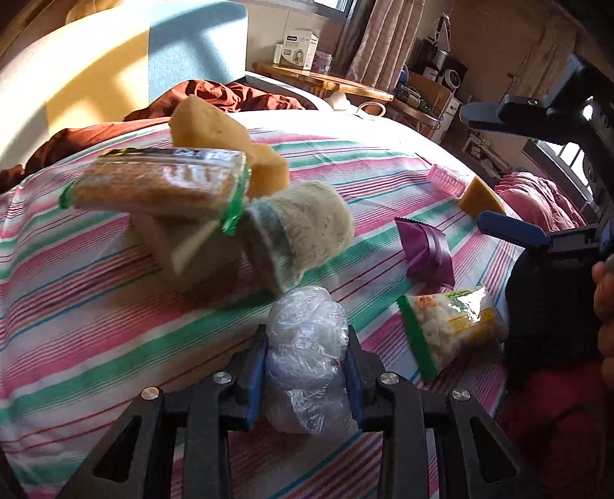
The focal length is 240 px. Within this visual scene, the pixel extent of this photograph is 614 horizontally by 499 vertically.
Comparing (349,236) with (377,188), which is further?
(377,188)

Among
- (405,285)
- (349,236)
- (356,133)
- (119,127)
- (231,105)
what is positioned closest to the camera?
(349,236)

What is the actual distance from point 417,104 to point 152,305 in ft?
5.837

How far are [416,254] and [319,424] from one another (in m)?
0.143

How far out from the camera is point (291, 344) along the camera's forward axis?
0.092 metres

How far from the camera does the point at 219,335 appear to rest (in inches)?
4.76

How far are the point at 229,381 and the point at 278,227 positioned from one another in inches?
3.12

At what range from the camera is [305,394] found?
79 mm

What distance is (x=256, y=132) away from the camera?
0.315 meters

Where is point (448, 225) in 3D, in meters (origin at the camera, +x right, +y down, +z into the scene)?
(0.176, -0.033, 0.266)

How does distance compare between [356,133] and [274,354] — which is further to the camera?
[356,133]

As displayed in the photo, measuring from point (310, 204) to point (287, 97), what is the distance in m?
0.569

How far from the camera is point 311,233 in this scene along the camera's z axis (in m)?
0.134

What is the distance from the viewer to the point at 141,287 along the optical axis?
0.413 feet

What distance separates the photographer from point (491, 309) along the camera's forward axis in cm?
15.3

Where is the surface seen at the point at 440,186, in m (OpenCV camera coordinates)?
(0.213, -0.104, 0.339)

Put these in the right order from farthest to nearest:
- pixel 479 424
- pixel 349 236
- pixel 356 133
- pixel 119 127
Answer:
1. pixel 356 133
2. pixel 119 127
3. pixel 349 236
4. pixel 479 424

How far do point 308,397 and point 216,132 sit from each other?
0.152 metres

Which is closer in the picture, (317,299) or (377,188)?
(317,299)

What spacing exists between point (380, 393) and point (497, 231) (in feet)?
0.461

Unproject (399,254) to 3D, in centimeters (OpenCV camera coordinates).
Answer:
(8.2, 0.3, 20.5)

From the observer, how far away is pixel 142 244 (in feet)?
0.484

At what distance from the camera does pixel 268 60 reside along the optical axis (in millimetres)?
985
